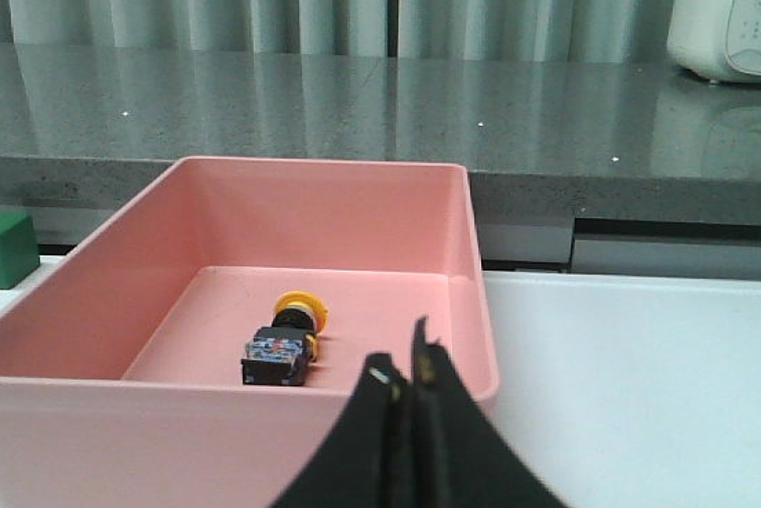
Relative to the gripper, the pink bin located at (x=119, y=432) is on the left.
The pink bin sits 291 millimeters from the camera.
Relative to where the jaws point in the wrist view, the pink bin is 117 millimeters down.
